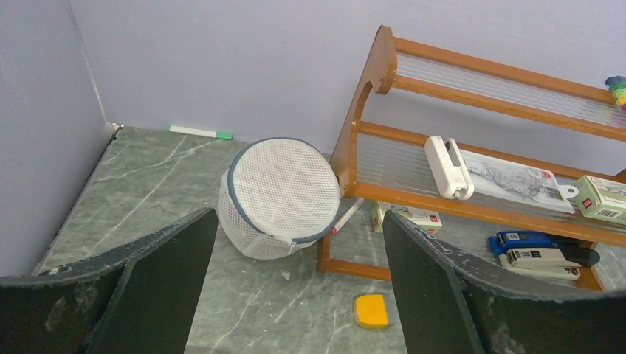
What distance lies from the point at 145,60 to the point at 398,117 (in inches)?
17.89

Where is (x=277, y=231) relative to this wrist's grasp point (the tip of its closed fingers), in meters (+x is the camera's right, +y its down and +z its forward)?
(-0.036, 0.047, 0.244)

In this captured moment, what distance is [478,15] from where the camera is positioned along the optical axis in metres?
0.470

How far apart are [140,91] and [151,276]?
568mm

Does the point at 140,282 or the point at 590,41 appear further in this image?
the point at 590,41

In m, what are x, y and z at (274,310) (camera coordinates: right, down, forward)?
(-0.052, 0.183, 0.440)

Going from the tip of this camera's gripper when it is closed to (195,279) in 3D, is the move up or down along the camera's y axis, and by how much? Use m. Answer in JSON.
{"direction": "down", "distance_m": 0.022}

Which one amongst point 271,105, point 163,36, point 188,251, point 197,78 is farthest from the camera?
point 271,105

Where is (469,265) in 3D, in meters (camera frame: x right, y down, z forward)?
(0.042, 0.023, 0.084)

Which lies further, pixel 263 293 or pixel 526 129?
pixel 526 129

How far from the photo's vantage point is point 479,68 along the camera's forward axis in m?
0.394

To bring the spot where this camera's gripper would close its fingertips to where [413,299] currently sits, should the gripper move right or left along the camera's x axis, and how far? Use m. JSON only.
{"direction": "right", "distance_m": 0.040}

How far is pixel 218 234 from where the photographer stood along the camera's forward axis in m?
0.495

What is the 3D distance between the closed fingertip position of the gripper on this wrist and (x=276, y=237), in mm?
254

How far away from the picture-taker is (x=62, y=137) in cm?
47.3

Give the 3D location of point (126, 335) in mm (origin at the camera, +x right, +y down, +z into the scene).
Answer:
(-47, 40, 80)

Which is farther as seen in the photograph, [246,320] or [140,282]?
[246,320]

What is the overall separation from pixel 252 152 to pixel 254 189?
57 mm

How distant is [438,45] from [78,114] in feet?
1.937

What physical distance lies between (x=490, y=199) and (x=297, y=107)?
35.2 centimetres

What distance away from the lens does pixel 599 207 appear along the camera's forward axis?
17.58 inches

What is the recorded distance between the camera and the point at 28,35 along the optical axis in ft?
1.276

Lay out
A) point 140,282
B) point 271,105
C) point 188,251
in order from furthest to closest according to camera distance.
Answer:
point 271,105, point 188,251, point 140,282

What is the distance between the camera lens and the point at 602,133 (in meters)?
0.354

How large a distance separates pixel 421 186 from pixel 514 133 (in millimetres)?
347

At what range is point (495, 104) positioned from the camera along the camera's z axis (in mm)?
342

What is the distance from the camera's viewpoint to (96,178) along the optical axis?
51.7 centimetres
